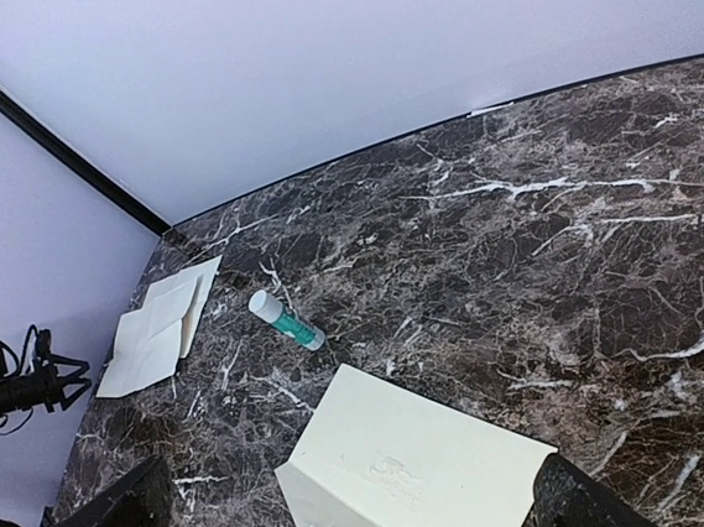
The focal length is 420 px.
Which has the larger depth value, the spot at (6, 385) or the spot at (491, 447)? Answer in JSON.
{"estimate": "spot at (6, 385)"}
which of the spot at (526, 10) and the spot at (108, 254) does the camera see from farther away
Answer in JSON.
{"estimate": "spot at (108, 254)"}
depth of the spot at (494, 214)
Measure in centimeters. Answer in JSON.
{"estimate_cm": 39.1}
Checking: how far is the spot at (6, 385) from the spot at (491, 447) in centimeters? Answer in JSON.
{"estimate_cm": 72.7}
I'd like to know the distance between the spot at (426, 278) and the spot at (494, 214). Measure in centimeters. Answer in JSON.
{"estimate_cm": 9.1}
Give me the depth of the spot at (309, 462). Measure in centimeters. Answer in JSON.
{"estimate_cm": 35.9}
